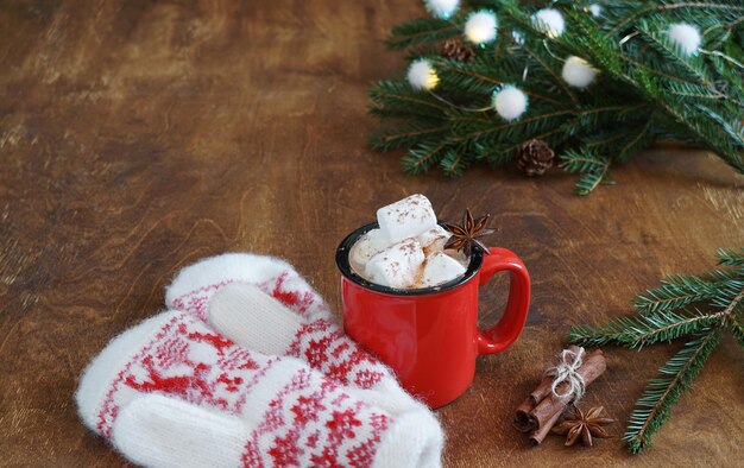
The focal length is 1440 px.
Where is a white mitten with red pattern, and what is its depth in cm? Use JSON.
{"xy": [282, 322], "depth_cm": 92.8}
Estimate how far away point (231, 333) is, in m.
0.930
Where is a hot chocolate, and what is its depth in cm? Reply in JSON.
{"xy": [407, 248], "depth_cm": 85.6}
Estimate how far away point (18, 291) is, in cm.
103.3
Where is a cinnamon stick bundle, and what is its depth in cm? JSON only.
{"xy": [550, 404], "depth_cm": 88.0}
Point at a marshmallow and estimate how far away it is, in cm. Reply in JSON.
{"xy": [407, 217], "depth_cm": 87.3}
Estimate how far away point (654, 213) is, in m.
1.120
